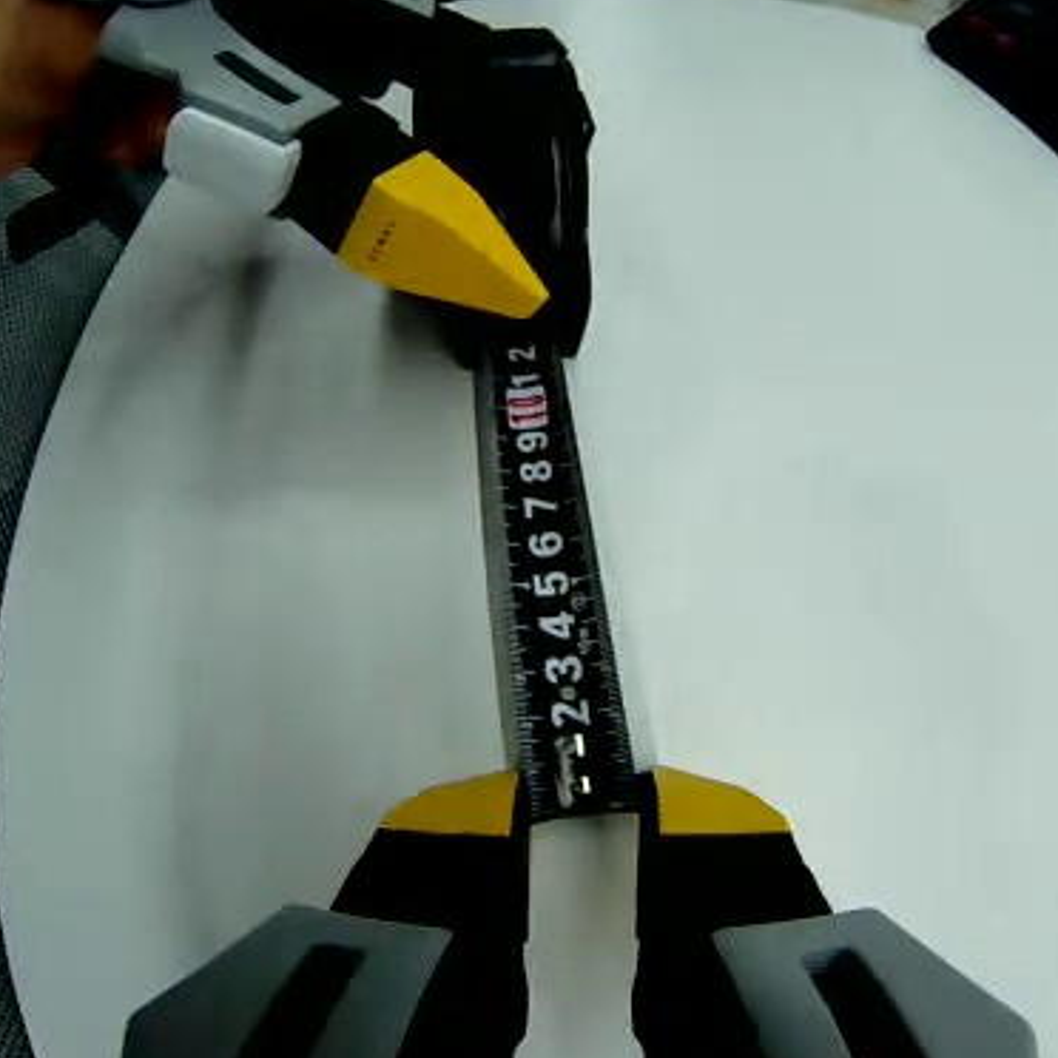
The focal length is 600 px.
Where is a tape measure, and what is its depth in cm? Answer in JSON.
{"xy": [573, 757], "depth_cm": 10.3}
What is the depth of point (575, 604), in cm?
11.6
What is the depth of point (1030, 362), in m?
0.18
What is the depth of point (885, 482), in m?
0.16
